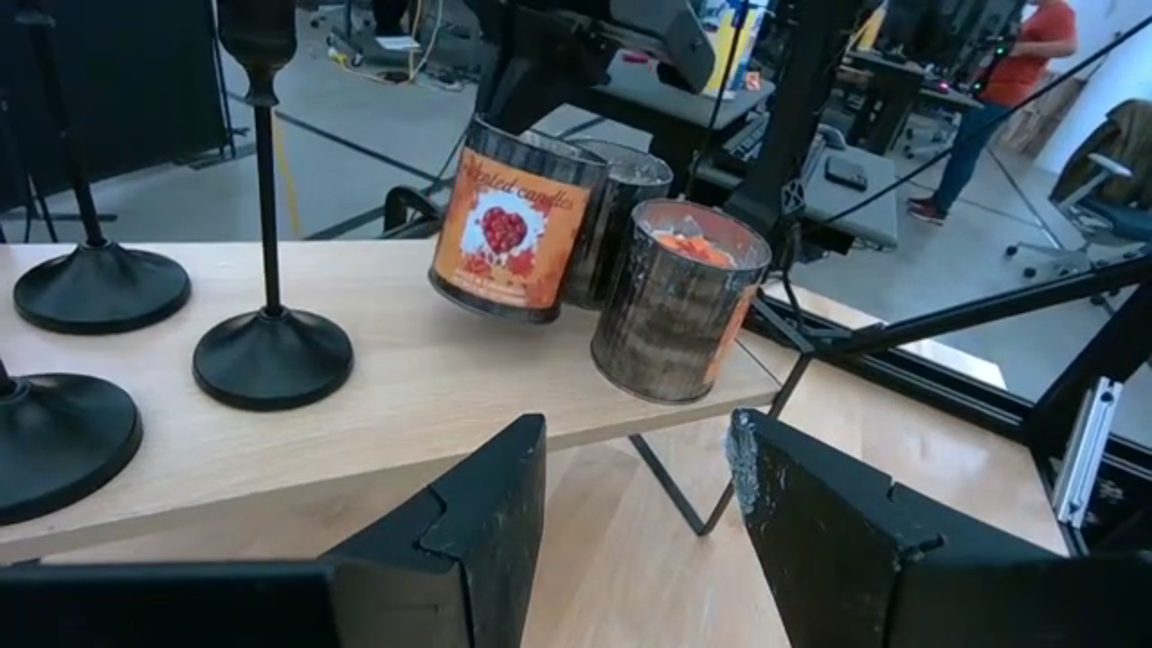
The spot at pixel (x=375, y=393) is 0.0 cm above the shelf.
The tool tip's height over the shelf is 12.7 cm.
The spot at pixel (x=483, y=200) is 8.2 cm above the shelf.
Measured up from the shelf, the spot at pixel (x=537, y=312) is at 3.0 cm.
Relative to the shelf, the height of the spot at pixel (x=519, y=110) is 11.8 cm.
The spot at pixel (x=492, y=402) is 0.0 cm above the shelf.
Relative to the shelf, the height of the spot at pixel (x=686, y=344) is 4.3 cm.
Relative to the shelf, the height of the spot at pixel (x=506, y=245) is 6.5 cm.
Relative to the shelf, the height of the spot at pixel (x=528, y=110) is 11.8 cm.
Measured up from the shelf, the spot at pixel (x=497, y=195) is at 8.7 cm.
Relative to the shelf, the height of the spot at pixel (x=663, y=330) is 4.7 cm.
